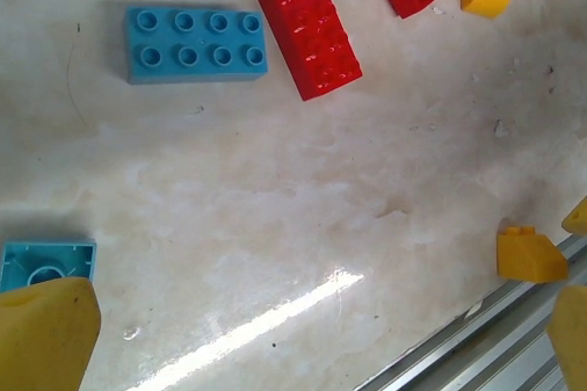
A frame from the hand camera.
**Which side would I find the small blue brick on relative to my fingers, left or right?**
Left

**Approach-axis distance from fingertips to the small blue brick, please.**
69 millimeters

